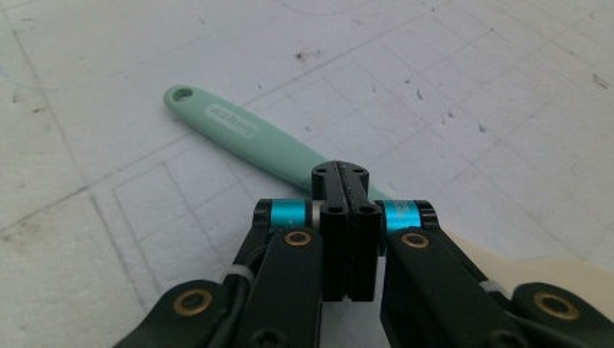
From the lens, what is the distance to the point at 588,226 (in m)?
0.115

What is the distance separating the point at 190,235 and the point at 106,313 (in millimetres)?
32

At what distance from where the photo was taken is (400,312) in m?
0.067

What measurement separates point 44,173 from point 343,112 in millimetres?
119

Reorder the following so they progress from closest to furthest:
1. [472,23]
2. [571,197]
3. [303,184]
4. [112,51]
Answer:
[303,184], [571,197], [112,51], [472,23]

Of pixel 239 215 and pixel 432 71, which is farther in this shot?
pixel 432 71

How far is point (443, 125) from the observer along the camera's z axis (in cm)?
13.5

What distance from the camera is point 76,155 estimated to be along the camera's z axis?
0.121m

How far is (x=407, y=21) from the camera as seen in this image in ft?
0.559

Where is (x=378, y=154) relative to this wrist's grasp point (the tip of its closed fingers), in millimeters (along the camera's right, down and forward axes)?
(19, -15, 13)

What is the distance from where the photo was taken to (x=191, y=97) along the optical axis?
132 mm

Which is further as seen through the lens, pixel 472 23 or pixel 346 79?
pixel 472 23

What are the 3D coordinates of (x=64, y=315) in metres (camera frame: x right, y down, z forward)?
(-0.073, 0.042, 0.093)

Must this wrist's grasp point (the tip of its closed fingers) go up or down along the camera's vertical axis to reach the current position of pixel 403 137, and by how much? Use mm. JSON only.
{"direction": "up", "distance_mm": 23}

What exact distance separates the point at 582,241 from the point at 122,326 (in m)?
0.156

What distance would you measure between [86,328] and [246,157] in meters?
0.073

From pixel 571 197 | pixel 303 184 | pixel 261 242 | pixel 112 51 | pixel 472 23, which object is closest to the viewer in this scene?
pixel 261 242

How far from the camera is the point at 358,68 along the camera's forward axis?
0.493ft

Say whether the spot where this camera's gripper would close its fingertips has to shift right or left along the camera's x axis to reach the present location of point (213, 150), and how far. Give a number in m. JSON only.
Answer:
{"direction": "left", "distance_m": 0.047}

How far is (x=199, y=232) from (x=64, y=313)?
4.4cm

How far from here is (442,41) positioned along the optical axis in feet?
0.536

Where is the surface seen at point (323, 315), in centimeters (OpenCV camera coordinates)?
(0.5, 4.3, 9.6)

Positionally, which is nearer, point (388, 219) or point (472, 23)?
point (388, 219)

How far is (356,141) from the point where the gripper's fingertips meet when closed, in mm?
28

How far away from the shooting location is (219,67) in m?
0.147

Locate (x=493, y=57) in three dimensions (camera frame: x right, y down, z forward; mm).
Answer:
(94, -59, 159)
